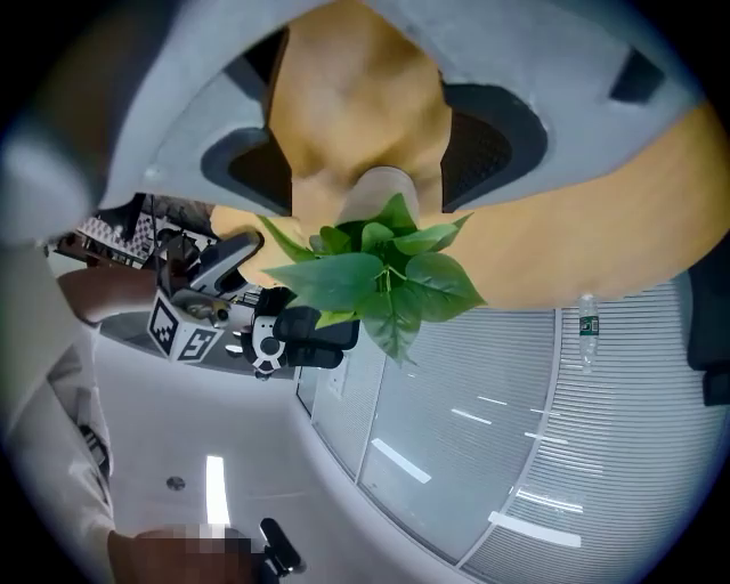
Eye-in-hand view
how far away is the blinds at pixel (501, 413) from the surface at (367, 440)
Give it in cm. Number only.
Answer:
111.1
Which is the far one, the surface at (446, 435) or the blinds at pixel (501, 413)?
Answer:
surface at (446, 435)
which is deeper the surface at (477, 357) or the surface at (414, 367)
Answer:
surface at (414, 367)
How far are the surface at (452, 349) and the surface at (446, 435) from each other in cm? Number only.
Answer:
51.7
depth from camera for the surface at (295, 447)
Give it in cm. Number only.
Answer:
225.3
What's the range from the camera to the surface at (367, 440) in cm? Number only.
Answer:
121.9
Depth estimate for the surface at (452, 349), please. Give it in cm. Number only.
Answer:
94.1
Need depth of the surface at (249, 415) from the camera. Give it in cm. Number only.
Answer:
244.0
